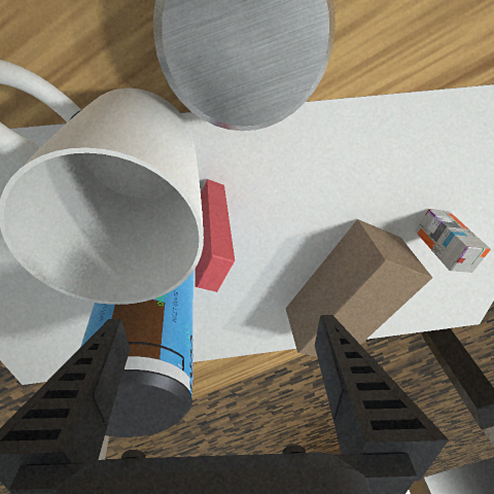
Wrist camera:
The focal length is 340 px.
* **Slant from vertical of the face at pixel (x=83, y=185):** 3°
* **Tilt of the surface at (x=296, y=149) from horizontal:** 0°
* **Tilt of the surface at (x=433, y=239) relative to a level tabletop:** 90°
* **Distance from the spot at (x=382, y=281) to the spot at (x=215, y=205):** 0.132 m
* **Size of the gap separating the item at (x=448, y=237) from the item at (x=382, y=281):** 0.012 m
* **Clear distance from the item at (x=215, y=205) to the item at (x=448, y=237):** 0.166 m
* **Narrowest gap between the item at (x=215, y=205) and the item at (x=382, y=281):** 0.110 m
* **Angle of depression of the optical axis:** 51°
